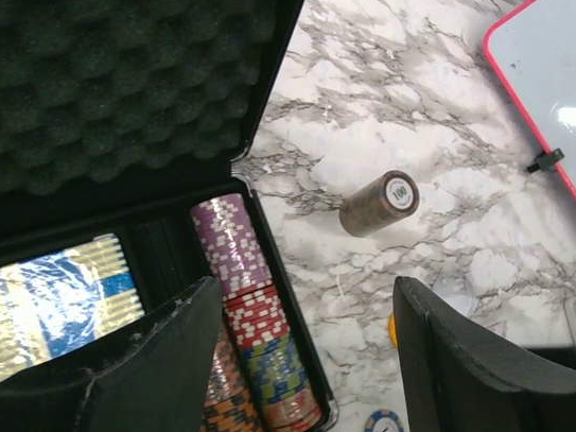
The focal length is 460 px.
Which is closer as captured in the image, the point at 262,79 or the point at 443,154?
the point at 262,79

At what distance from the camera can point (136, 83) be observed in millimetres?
251

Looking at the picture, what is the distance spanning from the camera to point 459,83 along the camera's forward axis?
20.61 inches

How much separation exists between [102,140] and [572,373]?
0.27m

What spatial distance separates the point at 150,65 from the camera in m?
0.24

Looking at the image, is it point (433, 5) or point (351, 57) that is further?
point (433, 5)

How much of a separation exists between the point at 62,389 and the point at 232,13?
211mm

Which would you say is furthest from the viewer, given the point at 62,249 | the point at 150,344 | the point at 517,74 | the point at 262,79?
the point at 517,74

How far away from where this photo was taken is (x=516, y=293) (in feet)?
1.56

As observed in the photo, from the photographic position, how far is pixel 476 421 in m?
0.07

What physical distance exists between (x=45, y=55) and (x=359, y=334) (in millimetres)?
305

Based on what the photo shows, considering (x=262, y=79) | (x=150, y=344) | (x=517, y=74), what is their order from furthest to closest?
(x=517, y=74)
(x=262, y=79)
(x=150, y=344)

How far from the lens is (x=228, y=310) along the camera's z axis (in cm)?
32.9

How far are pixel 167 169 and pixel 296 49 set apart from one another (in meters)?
0.20

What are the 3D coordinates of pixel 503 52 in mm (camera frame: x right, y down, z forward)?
(254, -193, 522)

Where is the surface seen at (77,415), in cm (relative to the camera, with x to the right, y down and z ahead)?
(-2.8, 2.7, 6.4)

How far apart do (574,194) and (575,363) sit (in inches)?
11.99

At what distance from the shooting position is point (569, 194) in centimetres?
55.0

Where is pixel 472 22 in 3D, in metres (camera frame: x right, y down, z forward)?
(0.231, -0.241, 0.558)

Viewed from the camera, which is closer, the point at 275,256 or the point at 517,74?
the point at 275,256

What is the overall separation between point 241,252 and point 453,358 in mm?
255

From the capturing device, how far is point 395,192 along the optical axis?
36.6cm

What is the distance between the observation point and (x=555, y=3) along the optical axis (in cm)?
49.3
